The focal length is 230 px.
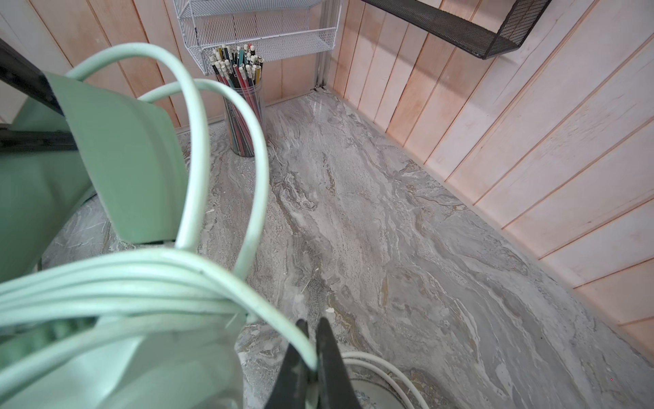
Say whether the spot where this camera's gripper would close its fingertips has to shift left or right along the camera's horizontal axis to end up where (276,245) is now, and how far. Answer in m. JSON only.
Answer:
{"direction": "left", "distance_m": 0.059}

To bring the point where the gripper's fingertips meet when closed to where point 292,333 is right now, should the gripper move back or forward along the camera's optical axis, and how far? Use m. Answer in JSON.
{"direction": "back", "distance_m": 0.023}

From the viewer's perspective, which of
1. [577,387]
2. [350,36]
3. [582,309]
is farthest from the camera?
[350,36]

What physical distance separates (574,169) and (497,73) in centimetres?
19.5

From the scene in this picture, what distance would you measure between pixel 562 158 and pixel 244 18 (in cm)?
67.1

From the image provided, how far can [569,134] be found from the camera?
367mm

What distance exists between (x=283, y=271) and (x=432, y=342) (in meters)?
0.241

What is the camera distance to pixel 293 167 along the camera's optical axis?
0.511m

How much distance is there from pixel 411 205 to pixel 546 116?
250 millimetres

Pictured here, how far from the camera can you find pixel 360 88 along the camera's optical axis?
2.194 feet

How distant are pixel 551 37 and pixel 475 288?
38.3cm

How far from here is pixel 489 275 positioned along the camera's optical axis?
0.405 metres

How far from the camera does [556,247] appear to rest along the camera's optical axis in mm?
430

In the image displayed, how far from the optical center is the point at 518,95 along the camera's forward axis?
399mm

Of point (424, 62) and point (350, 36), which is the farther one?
point (350, 36)

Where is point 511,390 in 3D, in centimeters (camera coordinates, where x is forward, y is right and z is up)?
(31.1, 27.3, -24.2)

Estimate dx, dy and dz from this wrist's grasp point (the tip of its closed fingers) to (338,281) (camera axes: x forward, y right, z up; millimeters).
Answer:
(279, 45, -74)

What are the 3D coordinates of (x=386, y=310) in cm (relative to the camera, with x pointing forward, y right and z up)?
(35.4, 11.8, -16.0)

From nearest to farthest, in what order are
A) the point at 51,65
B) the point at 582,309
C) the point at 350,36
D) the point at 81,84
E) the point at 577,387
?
the point at 81,84 < the point at 577,387 < the point at 582,309 < the point at 51,65 < the point at 350,36

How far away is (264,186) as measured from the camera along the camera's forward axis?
0.106 m

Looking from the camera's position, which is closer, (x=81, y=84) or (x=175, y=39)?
(x=81, y=84)

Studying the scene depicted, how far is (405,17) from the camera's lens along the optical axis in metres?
0.357

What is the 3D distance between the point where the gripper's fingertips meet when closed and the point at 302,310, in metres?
0.270

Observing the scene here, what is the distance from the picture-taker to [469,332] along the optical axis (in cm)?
34.8

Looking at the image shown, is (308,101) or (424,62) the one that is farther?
(308,101)

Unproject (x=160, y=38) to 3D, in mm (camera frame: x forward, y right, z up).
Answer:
(479, -313, 317)

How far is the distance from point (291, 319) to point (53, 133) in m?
0.309
